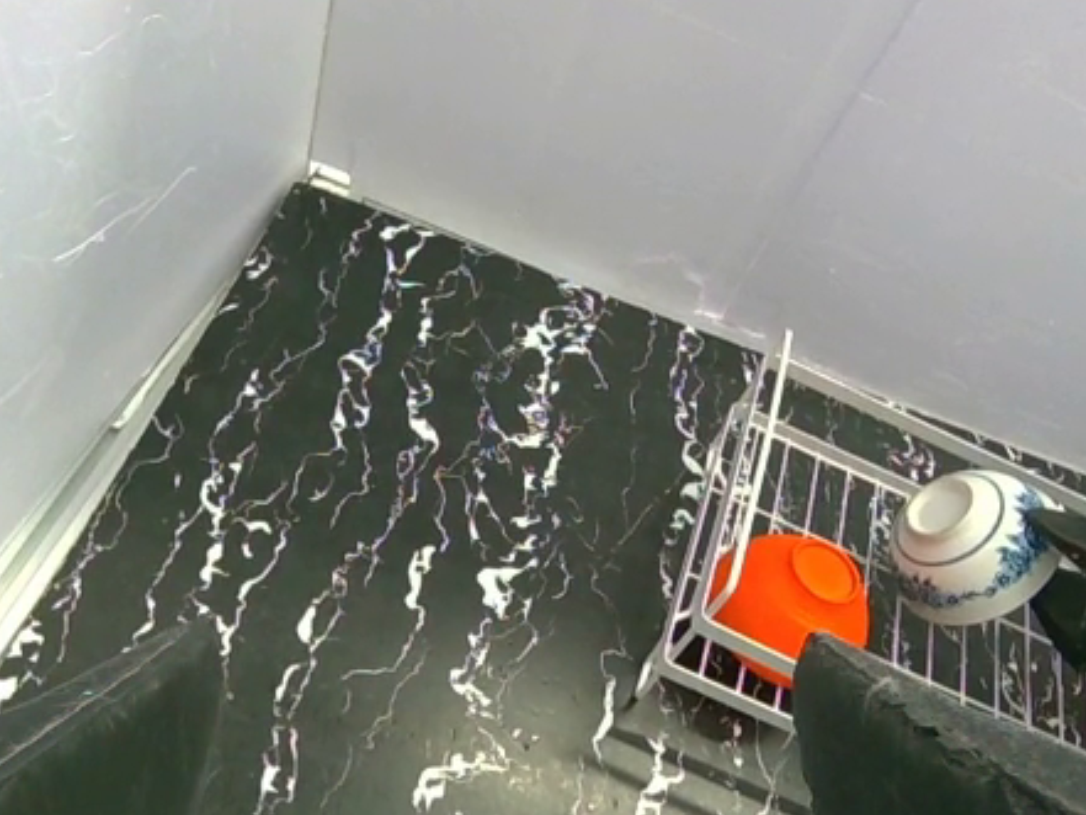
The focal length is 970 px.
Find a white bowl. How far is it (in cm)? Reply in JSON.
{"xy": [969, 557], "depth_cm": 62.0}
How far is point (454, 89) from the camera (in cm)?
79.3
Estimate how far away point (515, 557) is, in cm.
67.3
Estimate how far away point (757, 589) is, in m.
0.600
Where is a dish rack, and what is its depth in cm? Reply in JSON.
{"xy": [1023, 675], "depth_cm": 74.6}
